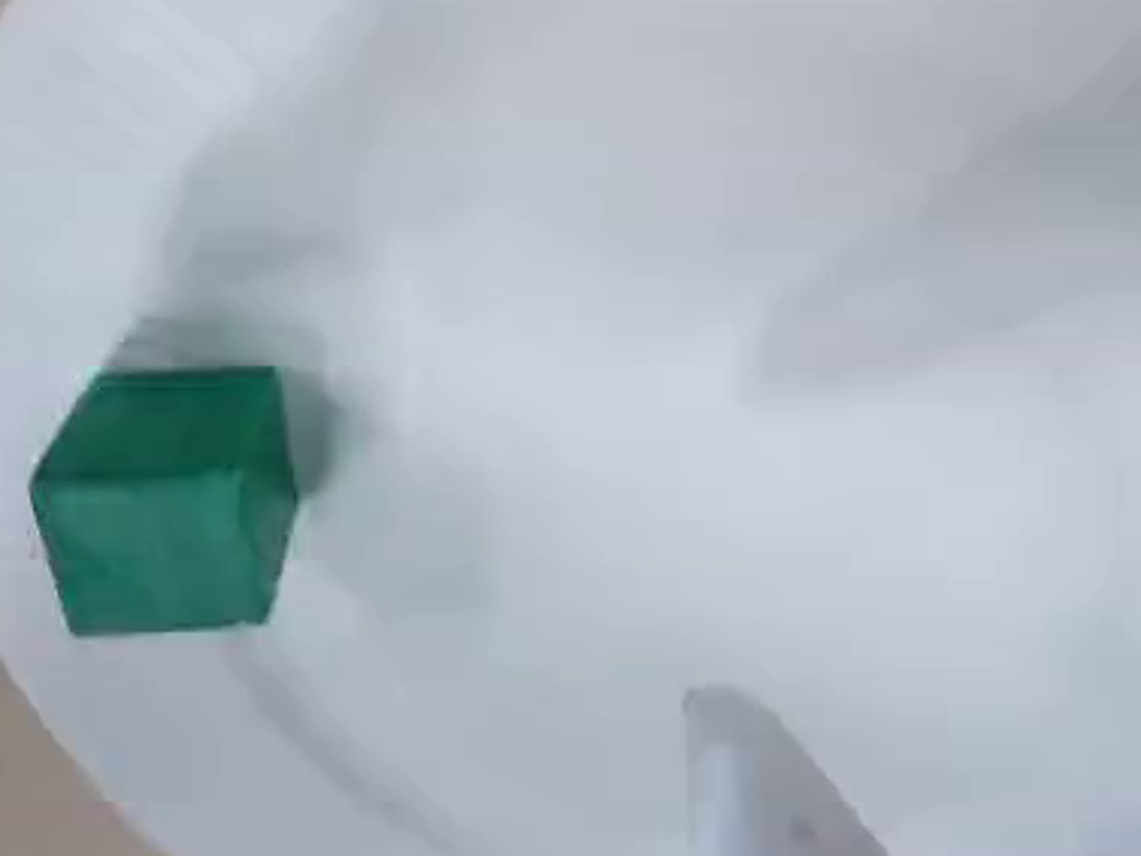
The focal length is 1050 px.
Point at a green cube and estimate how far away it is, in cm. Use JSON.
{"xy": [164, 500], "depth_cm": 9.5}
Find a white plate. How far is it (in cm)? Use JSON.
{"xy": [818, 146], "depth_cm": 8.9}
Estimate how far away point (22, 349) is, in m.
0.11
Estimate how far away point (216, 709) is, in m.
0.13
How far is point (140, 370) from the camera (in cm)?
11.1
